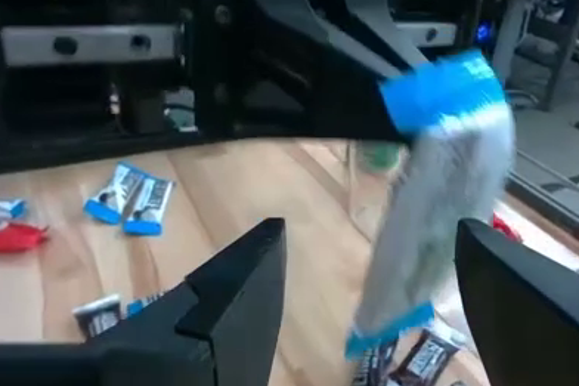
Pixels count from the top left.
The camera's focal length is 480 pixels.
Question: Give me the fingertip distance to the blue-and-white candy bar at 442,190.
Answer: The fingertips are 22mm from the blue-and-white candy bar at 442,190.

